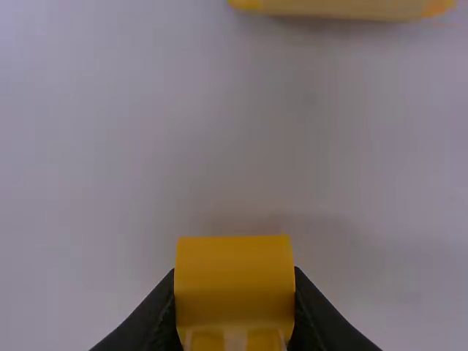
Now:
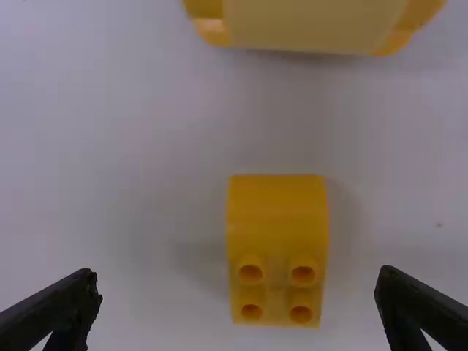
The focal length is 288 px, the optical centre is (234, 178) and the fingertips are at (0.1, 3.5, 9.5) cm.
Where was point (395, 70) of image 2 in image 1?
[431, 38]
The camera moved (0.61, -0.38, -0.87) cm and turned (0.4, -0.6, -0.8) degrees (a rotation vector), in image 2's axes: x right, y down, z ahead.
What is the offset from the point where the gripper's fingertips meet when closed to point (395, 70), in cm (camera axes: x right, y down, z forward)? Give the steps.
In image 1: (431, 38)
Lens distortion: small
With the camera's turn undone = (431, 38) rotated by (-0.4, 0.6, 0.8) degrees = (437, 42)
Shift in x = 437 - 395 = 42 px
Pixels from centre = 437 - 234 = 203 px
Depth = (focal length · move right - pixels from centre · move ahead) / shift = (288 · 0.61 - 203 · (-0.87)) / 42 = (175.68 - (-176.61)) / 42 = 352.29 / 42 = 8.4 cm
Right of the camera = (x - centre x) · depth / focal length = (395 - 234) · 8.4 / 288 = 4.7 cm
Down from the camera = (y - centre y) · depth / focal length = (70 - 178) · 8.4 / 288 = -3.2 cm
From the fingertips = (right, down, depth) - fingertips = (4.7, -3.2, 8.4) - (0.1, 3.5, 9.5) = (4.6, -6.7, -1.1) cm
Is that point where the fingertips would close? no
